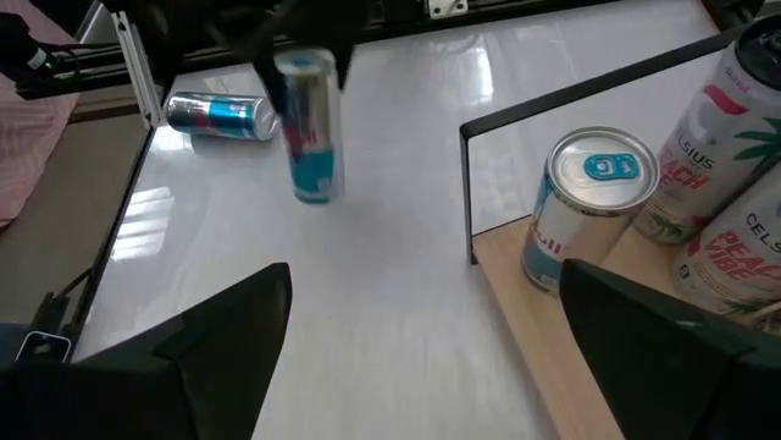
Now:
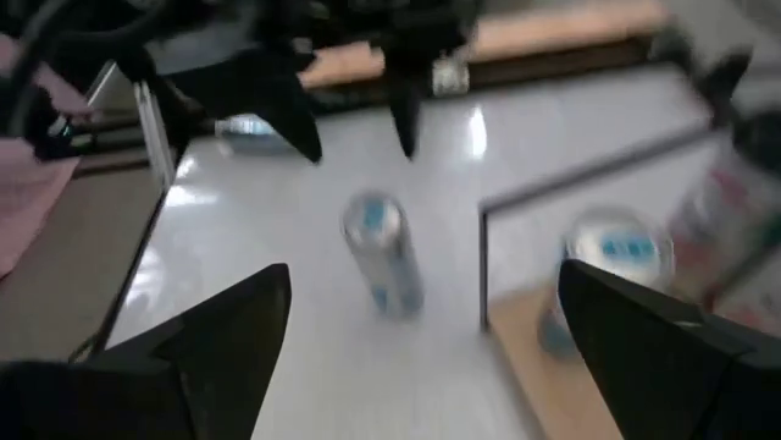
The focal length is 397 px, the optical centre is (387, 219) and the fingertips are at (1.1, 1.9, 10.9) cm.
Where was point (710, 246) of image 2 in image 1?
[701, 167]
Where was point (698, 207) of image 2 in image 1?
[690, 125]
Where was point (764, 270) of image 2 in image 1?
[759, 194]
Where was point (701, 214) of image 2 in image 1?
[692, 133]
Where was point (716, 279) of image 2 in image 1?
[705, 203]
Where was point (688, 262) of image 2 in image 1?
[676, 185]
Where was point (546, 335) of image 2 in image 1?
[528, 263]
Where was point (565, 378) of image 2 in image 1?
[547, 306]
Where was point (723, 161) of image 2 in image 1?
[720, 75]
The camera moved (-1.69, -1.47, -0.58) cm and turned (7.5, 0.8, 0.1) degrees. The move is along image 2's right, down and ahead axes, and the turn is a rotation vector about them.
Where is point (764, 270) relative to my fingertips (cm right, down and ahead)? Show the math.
In image 1: (759, 194)
Lens distortion: small
Without the rotation = (759, 194) rotated by (-7.5, -0.8, -0.1) degrees = (749, 245)
Disparity in y = 245 − 270 = -25 px
Pixels from centre = 245 − 219 = 26 px
Depth = (focal length × move down − pixels from centre × move ahead) / disparity = (397 × (-1.47) − 26 × (-0.58)) / (-25) = (-583.59 − (-15.08)) / (-25) = -568.51 / (-25) = 22.7 cm
Right of the camera ≈ 21.8 cm
Down from the camera ≈ 3.0 cm
Offset = (right, down, depth) − fingertips = (21.8, 3.0, 22.7) − (1.1, 1.9, 10.9) = (20.7, 1.1, 11.8) cm
Between the fingers? no
